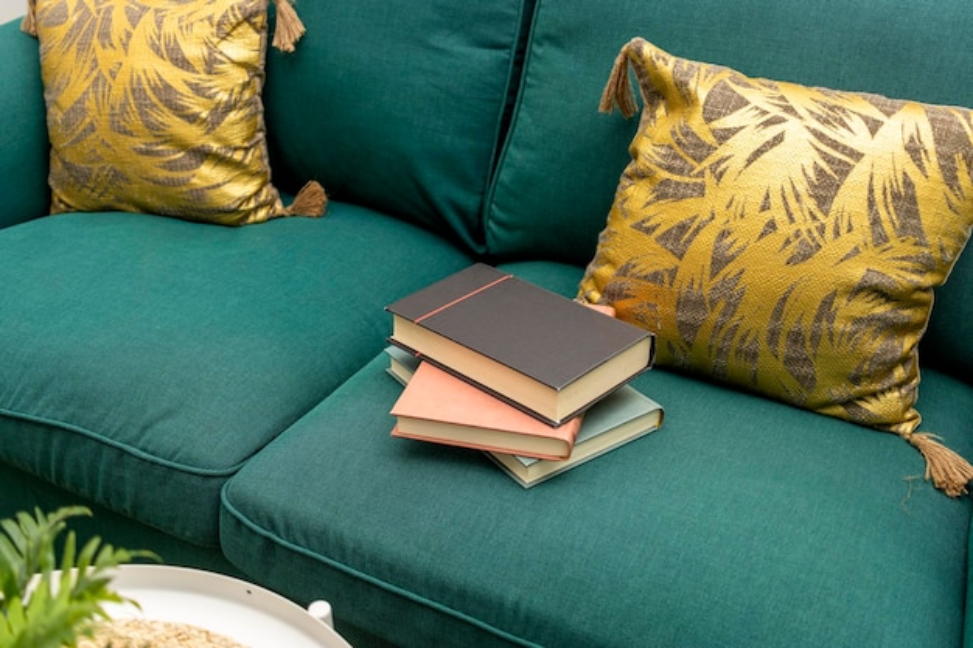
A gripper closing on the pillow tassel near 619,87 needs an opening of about 0.03 meters.
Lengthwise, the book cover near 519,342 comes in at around 0.25 meters.
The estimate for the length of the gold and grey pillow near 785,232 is 0.49 meters.
